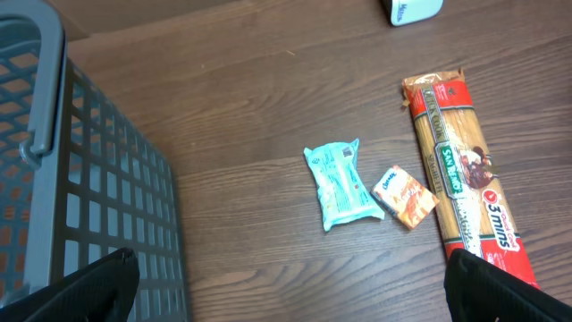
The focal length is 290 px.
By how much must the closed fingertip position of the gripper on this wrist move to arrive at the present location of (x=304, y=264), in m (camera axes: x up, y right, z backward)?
(-0.108, 0.024, -0.305)

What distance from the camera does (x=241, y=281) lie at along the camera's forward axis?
1.330ft

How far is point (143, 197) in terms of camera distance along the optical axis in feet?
1.073

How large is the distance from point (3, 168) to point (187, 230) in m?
0.267

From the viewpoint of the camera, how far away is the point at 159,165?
1.312 feet

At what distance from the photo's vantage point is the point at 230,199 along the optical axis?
45.2 cm

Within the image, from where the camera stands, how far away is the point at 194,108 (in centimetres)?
52.8

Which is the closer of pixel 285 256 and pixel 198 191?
pixel 285 256

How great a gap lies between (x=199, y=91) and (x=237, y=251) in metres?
0.301

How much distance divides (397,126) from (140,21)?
58.9 cm

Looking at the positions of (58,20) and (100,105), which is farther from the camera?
(100,105)

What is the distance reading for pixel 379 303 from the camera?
369 mm

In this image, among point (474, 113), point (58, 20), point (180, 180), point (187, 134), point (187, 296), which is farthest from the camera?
point (187, 134)

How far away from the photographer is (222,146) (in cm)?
48.9

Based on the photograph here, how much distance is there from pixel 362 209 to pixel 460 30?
1.218 feet

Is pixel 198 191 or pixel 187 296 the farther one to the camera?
pixel 198 191

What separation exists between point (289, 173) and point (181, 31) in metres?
0.399

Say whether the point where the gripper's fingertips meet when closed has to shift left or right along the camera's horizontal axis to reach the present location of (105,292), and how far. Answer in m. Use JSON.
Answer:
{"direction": "left", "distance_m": 0.048}

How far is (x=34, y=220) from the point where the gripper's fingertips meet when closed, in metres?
0.177

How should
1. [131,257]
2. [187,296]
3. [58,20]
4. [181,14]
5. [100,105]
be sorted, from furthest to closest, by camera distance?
[181,14], [187,296], [100,105], [58,20], [131,257]

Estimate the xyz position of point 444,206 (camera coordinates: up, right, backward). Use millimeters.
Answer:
(-58, 205, -376)

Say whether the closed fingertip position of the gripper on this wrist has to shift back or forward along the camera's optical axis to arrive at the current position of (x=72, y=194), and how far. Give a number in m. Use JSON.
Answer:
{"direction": "forward", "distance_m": 0.127}

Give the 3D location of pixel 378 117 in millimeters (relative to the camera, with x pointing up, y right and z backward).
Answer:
(70, 145, -463)

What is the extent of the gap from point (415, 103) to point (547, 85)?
20.4 cm

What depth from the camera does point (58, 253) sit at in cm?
17.9

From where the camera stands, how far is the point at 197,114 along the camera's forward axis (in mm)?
522

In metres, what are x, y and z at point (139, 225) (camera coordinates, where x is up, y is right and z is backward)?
(-0.067, -0.154, -0.302)
